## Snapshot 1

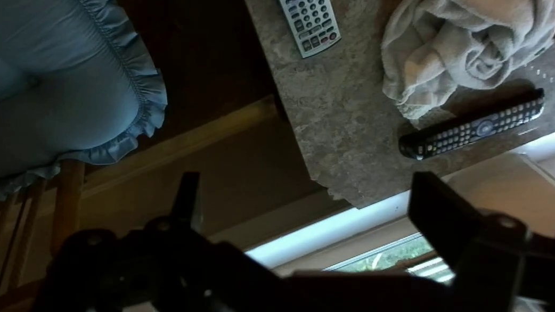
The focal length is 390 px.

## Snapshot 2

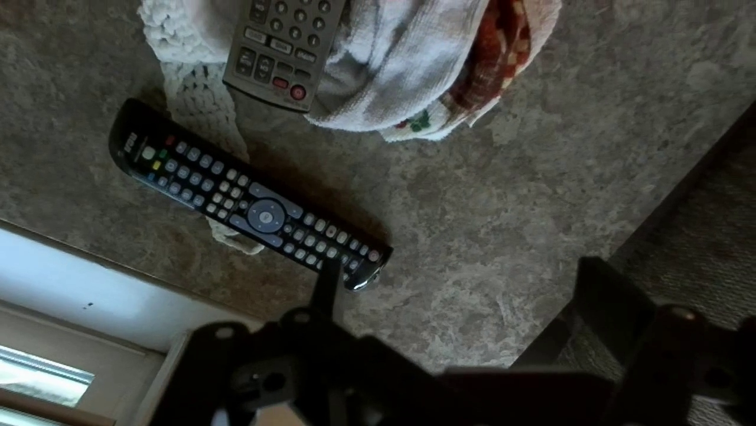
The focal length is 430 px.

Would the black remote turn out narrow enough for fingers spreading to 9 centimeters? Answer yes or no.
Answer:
Yes
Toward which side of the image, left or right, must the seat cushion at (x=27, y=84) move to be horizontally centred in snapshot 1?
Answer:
Right
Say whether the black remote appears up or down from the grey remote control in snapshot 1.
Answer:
Down
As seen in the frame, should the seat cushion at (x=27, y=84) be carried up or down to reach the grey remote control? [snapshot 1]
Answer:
Up
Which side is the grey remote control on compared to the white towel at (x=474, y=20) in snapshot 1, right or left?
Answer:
Left
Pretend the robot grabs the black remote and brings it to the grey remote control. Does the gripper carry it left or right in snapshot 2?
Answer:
Right
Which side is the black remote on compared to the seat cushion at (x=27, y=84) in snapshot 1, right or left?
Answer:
Right
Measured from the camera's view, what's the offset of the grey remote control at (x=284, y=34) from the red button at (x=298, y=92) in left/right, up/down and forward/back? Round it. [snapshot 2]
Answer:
Left: 1 centimeter / up: 3 centimeters / back: 1 centimeter
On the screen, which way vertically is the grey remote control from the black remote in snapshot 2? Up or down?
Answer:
Up
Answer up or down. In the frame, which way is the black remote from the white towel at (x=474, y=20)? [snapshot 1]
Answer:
Down
